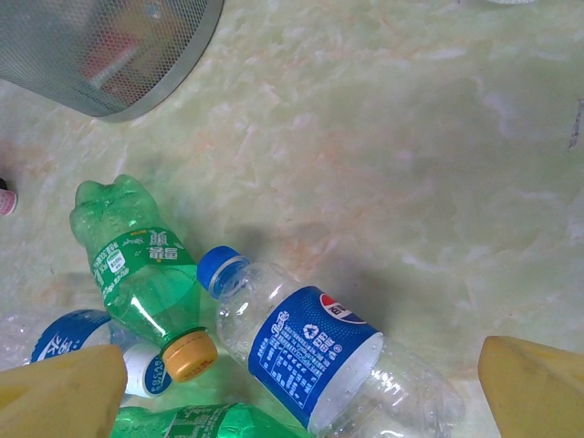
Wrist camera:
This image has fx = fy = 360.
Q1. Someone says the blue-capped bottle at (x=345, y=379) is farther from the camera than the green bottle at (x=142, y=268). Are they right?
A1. no

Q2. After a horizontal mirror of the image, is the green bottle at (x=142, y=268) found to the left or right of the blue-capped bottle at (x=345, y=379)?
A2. right

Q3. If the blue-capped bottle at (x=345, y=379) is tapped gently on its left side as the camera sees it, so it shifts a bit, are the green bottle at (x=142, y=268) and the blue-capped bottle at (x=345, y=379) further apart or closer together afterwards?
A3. further apart

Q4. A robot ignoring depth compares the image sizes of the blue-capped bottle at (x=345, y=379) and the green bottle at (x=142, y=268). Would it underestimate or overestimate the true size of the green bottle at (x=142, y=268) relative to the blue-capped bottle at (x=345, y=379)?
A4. underestimate

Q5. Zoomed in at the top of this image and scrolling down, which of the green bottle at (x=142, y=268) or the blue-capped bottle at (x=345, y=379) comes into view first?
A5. the green bottle

